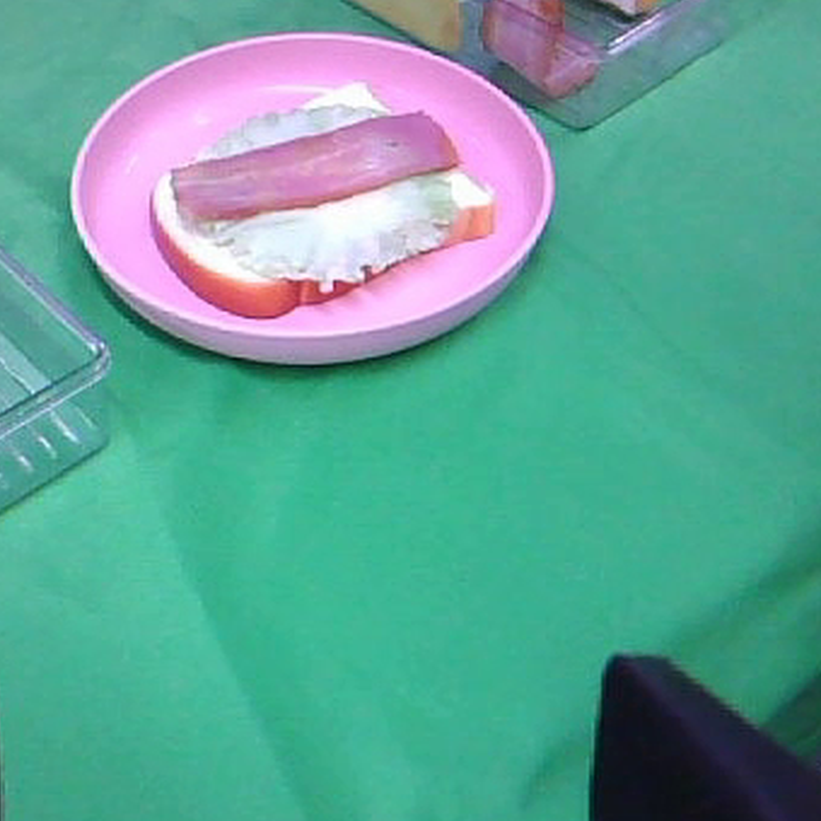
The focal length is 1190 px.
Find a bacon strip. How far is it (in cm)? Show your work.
Pixel: (373, 153)
Opposite edges: (180, 204), (446, 135)
Apparent size = √((446 − 180)² + (204 − 135)²) = 275 px
True size ≈ 12.5 cm
Depth = focal length × true size / apparent size = 1190 × 12.5 / 275 = 54.1 cm
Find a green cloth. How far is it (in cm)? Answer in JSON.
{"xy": [747, 438], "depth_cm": 46.0}
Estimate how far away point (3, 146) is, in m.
0.592
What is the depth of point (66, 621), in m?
0.414
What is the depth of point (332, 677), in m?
0.398
